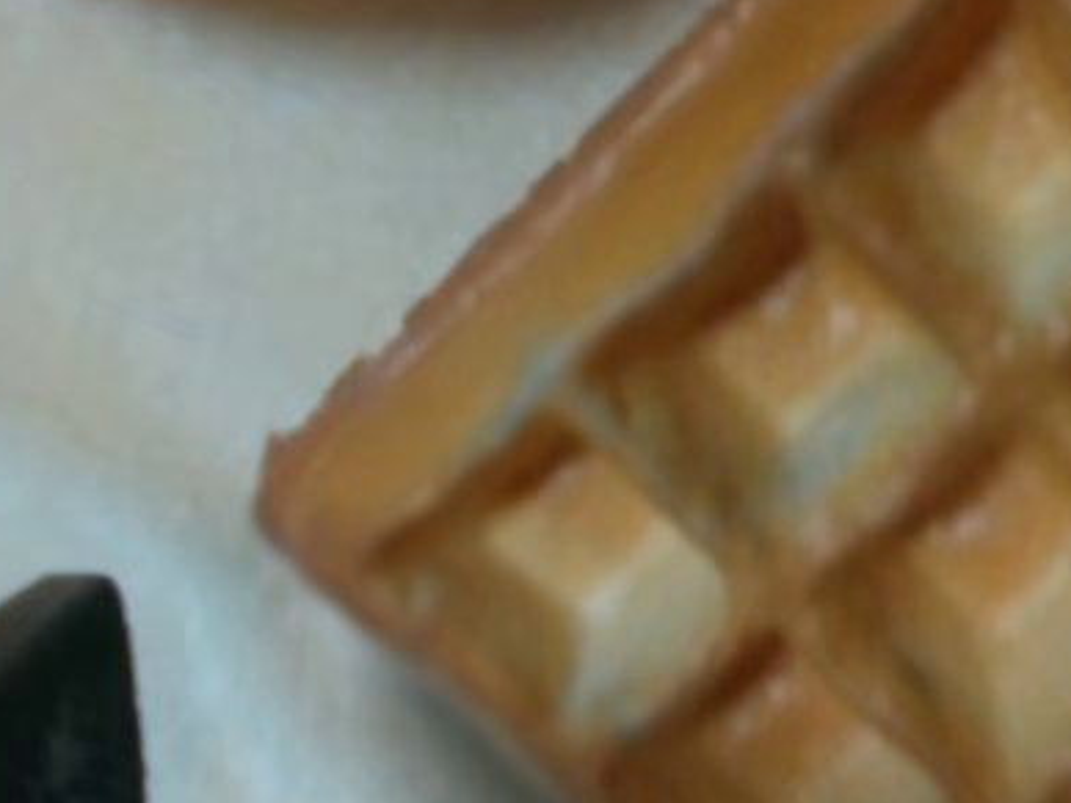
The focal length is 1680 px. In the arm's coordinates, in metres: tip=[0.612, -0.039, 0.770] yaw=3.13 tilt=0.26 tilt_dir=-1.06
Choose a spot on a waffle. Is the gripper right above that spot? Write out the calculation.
Waffle: at (881, 476)
Spot straight below the gripper: (755, 673)
Gap right in the image: about 0.009 m
Gap up in the image: about 0.016 m
Image right, in the arm's axes = (cos(yaw), sin(yaw)) = (cos(3.13), sin(3.13)) = (-1.000, 0.012)
Image up, in the arm's axes = (-sin(yaw), cos(yaw)) = (-0.012, -1.000)
Move = gap right * image right + gap up * image up = 0.009 * (-1.000, 0.012) + 0.016 * (-0.012, -1.000) = (-0.009, -0.016) m
Target = tip + move = (0.612, -0.039) + (-0.009, -0.016) = (0.603, -0.055) m
Distance to move = sqrt((-0.009)^2 + (-0.016)^2) = 0.018 m
Lined up (within 0.02 m)? 0.018 < 0.02, so yes
